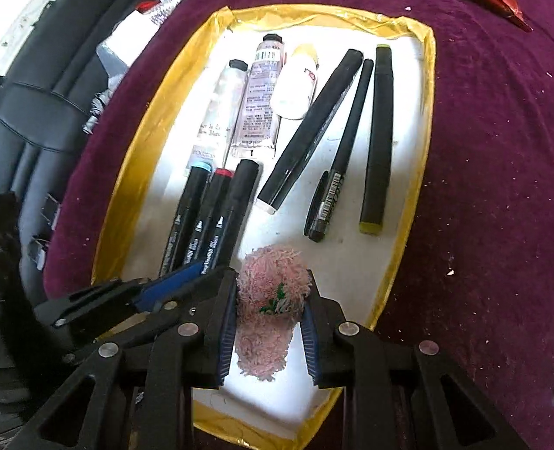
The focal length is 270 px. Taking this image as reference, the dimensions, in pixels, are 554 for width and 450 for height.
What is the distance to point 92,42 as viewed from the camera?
2.240 ft

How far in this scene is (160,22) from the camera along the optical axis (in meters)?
0.670

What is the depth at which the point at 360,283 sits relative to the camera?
151 millimetres

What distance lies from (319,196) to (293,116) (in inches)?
2.46

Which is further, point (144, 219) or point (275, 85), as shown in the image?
point (144, 219)

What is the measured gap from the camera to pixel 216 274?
157mm

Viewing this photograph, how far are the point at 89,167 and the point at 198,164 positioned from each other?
173 millimetres

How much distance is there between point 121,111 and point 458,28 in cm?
37.9

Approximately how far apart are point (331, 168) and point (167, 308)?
12.5 centimetres

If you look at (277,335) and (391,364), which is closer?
(391,364)

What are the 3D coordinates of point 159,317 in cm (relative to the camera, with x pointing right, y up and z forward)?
(-5.4, -4.4, 11.2)

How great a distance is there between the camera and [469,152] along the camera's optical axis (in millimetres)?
148

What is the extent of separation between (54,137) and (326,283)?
3.485ft

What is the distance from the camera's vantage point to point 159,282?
0.150 m

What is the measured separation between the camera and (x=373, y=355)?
7.1cm

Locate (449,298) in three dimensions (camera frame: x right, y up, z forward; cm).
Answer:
(10.9, -4.7, 13.9)

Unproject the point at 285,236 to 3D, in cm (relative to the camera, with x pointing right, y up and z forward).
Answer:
(0.5, -0.7, 17.2)

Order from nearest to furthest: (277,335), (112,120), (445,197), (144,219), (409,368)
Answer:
1. (409,368)
2. (277,335)
3. (445,197)
4. (144,219)
5. (112,120)

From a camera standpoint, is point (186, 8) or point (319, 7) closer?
point (319, 7)

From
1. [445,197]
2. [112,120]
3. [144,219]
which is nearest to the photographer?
[445,197]

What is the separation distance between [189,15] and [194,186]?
26.8 centimetres

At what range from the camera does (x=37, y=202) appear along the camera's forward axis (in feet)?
2.284

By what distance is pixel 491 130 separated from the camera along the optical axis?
0.144 metres
